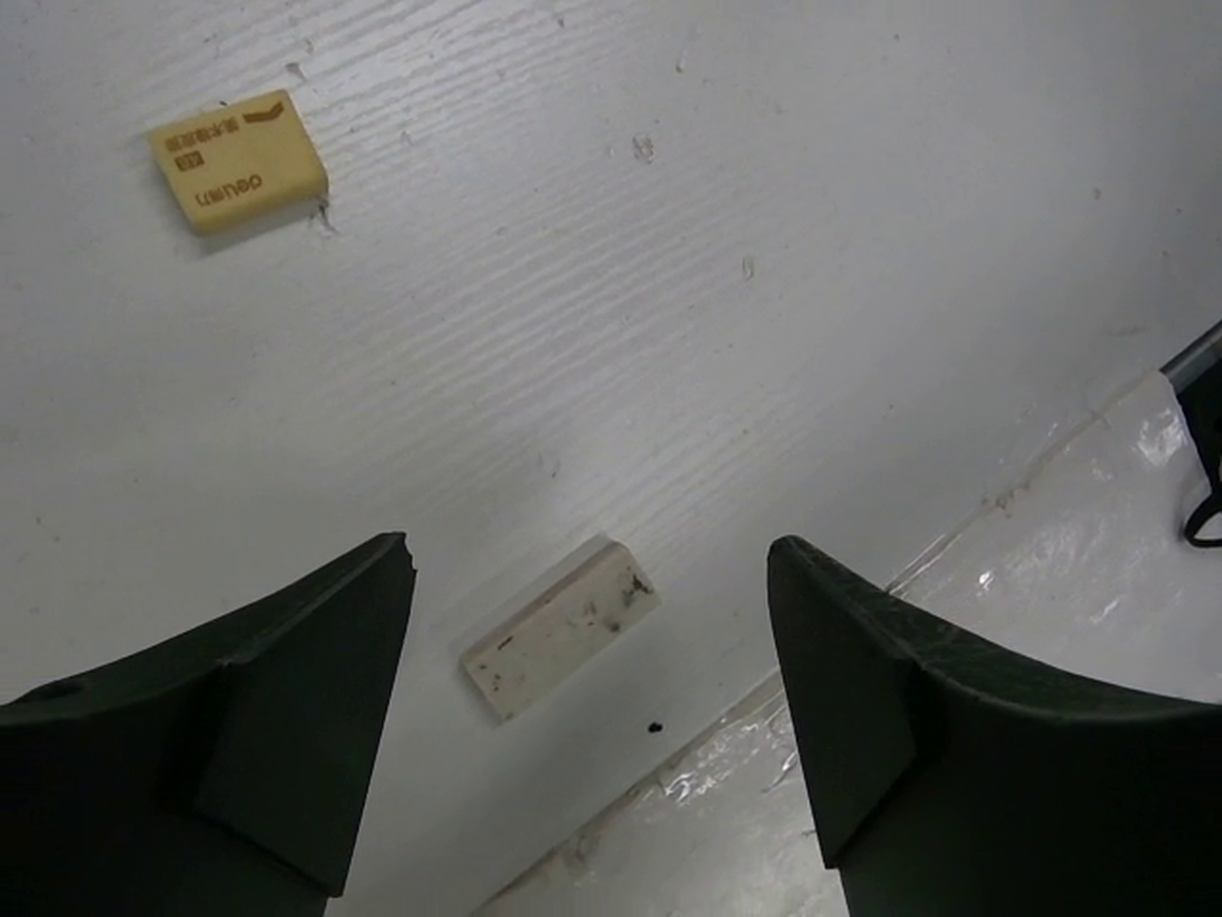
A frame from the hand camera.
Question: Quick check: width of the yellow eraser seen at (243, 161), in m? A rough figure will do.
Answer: Close to 0.03 m.

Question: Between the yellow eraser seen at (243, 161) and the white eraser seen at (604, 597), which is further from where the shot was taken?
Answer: The white eraser.

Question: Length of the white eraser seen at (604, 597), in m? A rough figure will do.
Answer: Estimated 0.05 m.

